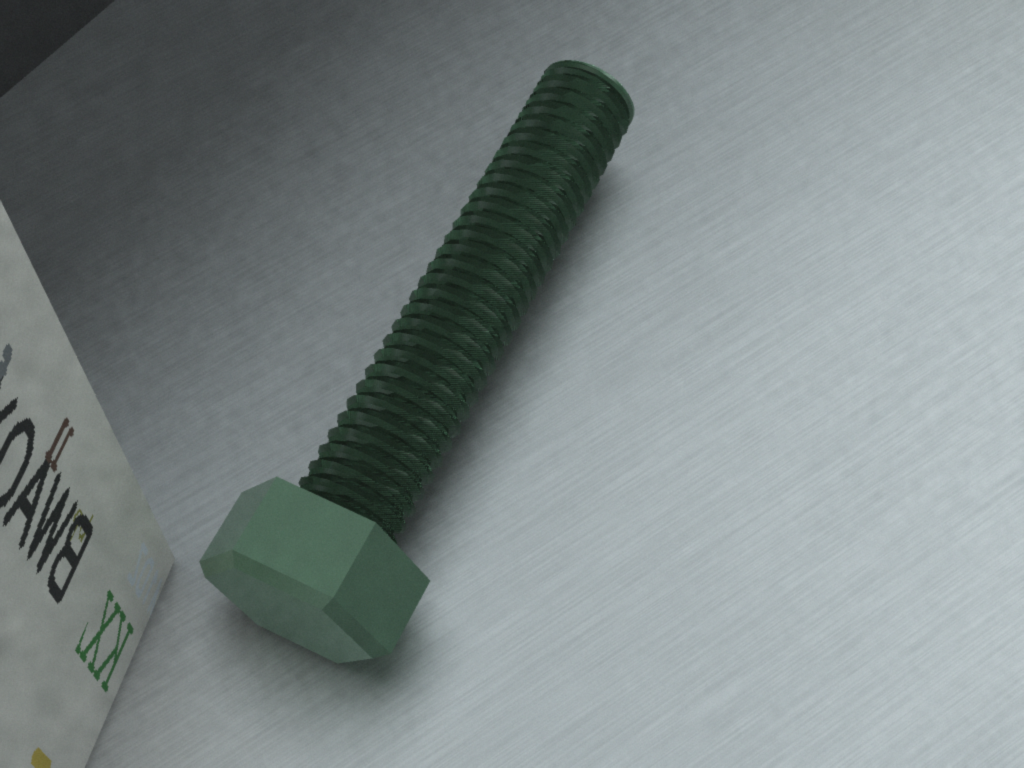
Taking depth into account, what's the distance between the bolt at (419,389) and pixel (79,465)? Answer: 65 millimetres
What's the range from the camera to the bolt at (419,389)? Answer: 284 millimetres
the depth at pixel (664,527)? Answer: 298 millimetres
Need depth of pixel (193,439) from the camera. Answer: 306 millimetres
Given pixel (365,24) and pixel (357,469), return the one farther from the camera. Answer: Pixel (365,24)
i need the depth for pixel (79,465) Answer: 239 millimetres
